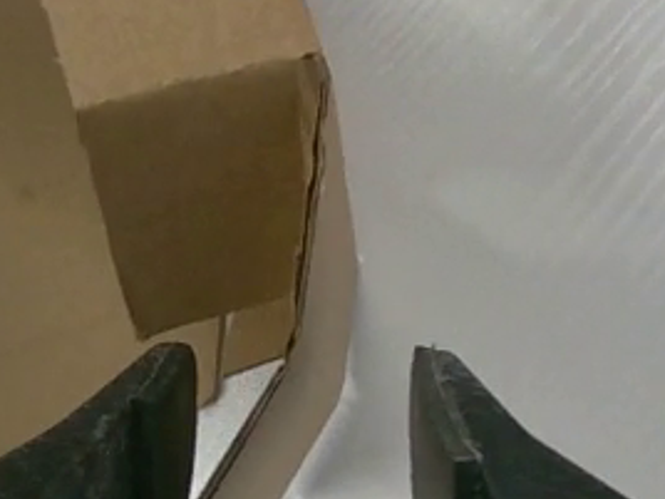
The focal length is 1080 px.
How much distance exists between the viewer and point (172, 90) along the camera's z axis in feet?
0.391

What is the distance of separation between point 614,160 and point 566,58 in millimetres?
27

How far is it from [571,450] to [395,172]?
7.7 centimetres

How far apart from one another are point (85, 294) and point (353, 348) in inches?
2.67

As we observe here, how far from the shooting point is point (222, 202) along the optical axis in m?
0.137

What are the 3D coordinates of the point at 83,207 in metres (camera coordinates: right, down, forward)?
(-0.062, -0.011, 0.269)

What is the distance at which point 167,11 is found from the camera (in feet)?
0.398

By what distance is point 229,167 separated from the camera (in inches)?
5.20

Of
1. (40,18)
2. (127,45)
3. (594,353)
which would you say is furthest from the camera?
(40,18)

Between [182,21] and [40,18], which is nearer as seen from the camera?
[182,21]

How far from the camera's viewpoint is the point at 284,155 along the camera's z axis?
13.1cm

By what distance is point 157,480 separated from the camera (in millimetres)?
127

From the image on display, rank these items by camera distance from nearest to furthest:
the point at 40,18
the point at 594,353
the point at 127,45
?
the point at 127,45 < the point at 594,353 < the point at 40,18

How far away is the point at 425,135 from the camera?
0.857 ft

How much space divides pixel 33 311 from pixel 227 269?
132mm

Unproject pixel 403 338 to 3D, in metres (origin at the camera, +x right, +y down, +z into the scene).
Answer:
(0.017, 0.021, 0.256)

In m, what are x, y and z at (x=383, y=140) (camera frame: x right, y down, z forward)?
(0.012, -0.027, 0.262)

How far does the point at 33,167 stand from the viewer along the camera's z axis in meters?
0.272

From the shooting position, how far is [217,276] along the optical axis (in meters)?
0.151

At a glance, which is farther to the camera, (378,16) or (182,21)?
(378,16)

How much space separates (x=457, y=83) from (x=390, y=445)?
0.290 feet

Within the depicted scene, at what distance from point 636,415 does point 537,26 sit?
0.096 meters
